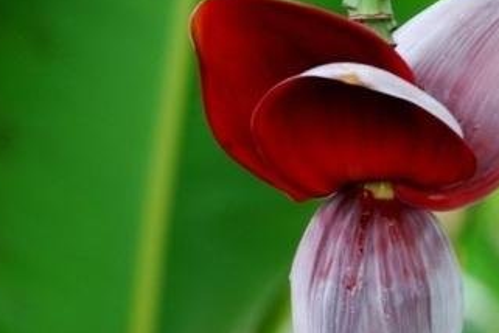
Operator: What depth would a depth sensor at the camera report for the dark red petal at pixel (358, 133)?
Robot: Around 1.170 m
